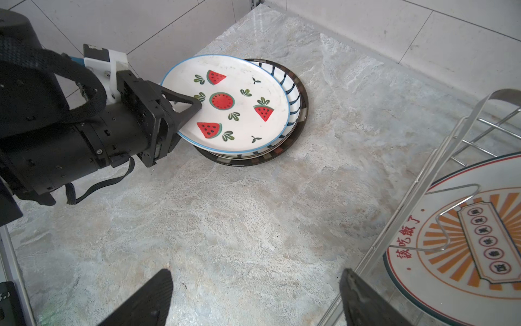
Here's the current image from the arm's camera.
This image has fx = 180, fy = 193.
<question>Does a leftward translation of the gripper move it away from the blue-stroke plate located at (293, 96)? Answer in JSON.</question>
<answer>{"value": true}</answer>
<question>Which side should the gripper move toward to increase its distance from the dark plate located at (302, 111)? Answer in JSON.</question>
<answer>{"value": "left"}</answer>
<question>Would the fingertips undershoot the level of the blue-stroke plate located at (293, 96) were the gripper moved 0.4 m forward along its axis? Answer in JSON.</question>
<answer>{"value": false}</answer>
<question>If the gripper travels 0.2 m the way it's pointing, do its fingertips pass the point level with the dark plate located at (302, 111)? Answer in JSON.</question>
<answer>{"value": false}</answer>
